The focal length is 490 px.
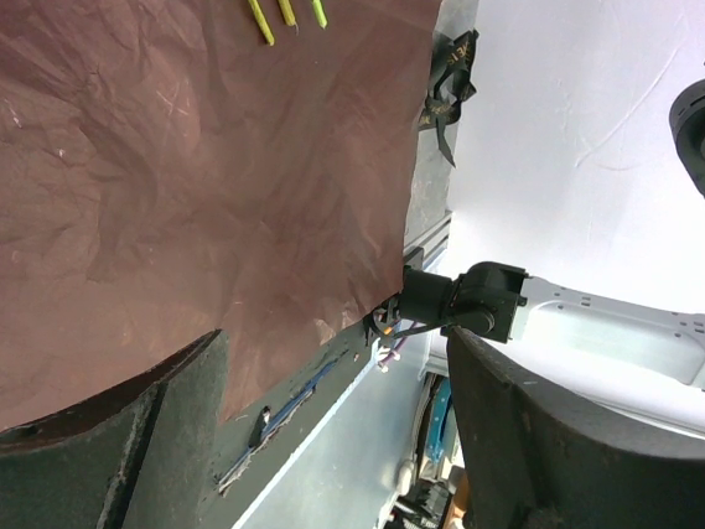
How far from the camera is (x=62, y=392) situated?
0.185 meters

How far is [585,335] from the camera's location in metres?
0.500

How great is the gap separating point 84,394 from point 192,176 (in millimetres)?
107

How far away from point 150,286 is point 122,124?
0.237 feet

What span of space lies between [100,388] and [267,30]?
0.195 meters

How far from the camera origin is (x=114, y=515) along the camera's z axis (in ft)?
0.236

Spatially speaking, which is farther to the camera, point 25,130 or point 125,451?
point 25,130

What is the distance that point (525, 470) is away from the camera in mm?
85

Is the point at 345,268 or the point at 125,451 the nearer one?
the point at 125,451

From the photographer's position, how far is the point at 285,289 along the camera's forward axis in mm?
321

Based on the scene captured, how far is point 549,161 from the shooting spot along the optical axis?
781 mm

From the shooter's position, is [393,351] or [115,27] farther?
[393,351]

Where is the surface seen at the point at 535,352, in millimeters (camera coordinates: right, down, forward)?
(311, 150, 825)

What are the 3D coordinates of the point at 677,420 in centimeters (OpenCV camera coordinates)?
(51.7, 24.9, 77.2)

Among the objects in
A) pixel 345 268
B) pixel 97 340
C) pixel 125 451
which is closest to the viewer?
pixel 125 451

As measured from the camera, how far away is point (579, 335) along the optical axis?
50.2 centimetres

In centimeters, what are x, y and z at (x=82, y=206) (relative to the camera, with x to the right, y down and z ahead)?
(-10.0, -2.2, 17.6)

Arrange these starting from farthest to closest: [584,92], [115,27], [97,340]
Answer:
1. [584,92]
2. [97,340]
3. [115,27]

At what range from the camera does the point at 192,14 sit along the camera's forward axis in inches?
8.07

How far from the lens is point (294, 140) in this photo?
0.310 meters

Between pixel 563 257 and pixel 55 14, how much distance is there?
2.634 ft

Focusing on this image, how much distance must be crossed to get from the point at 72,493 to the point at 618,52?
842 mm

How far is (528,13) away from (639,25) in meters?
0.153
